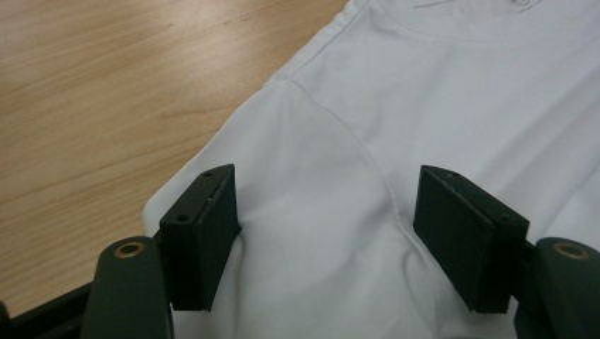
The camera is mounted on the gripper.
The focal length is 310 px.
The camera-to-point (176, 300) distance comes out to 6.9 cm.
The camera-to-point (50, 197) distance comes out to 11.2 cm.
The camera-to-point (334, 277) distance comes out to 8.7 cm.
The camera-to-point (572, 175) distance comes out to 11.6 cm.
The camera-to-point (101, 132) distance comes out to 12.6 cm.
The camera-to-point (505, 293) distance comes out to 6.9 cm.
